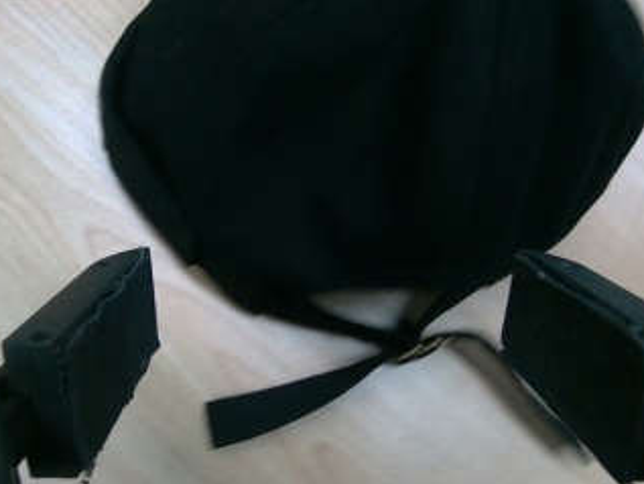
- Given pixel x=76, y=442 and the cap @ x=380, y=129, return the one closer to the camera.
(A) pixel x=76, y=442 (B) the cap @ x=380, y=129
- (A)
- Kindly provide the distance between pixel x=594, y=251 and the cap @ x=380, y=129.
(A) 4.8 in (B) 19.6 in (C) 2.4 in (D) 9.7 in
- (A)
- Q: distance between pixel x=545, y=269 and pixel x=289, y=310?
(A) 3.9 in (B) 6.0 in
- (A)
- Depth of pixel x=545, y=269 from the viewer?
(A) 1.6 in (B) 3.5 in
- (B)
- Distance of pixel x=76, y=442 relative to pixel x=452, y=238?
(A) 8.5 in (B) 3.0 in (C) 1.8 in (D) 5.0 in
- (D)
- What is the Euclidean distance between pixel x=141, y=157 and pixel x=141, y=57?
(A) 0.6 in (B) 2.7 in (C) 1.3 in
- (C)
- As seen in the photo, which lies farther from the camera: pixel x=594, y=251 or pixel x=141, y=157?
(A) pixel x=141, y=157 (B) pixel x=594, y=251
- (B)
